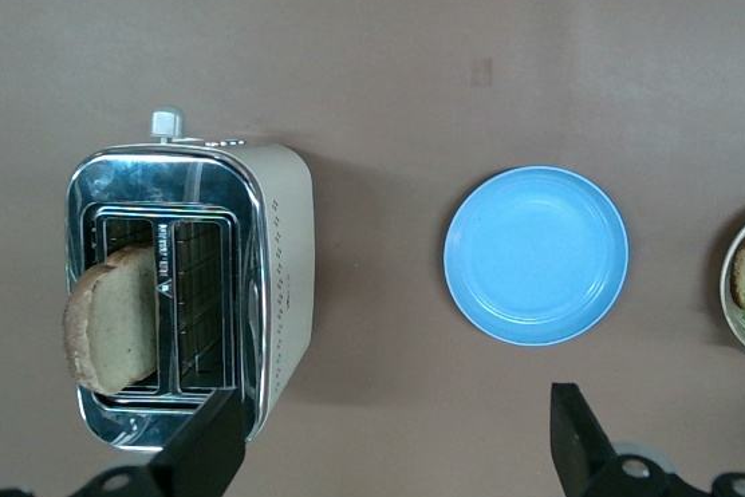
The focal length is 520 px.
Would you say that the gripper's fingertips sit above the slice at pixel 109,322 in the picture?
No.
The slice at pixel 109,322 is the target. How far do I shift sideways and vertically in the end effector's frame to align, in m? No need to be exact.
The sideways and vertical offset from the gripper's axis to the slice at pixel 109,322 is 0.23 m left and 0.04 m down.
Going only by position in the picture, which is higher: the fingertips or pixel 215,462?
In the picture, the fingertips appear higher than pixel 215,462.
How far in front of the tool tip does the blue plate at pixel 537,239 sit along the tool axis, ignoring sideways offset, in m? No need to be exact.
0.41 m from the fingertips.
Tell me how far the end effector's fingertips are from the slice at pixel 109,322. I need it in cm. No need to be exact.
It measures 31 cm.
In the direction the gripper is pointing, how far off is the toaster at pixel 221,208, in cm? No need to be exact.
22 cm more.
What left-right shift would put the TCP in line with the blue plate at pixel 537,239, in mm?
Estimate: 125 mm right.
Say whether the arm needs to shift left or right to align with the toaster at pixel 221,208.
From what I can see, left.
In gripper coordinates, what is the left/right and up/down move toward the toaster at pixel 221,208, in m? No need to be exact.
The gripper should go 0.15 m left and 0.04 m up.
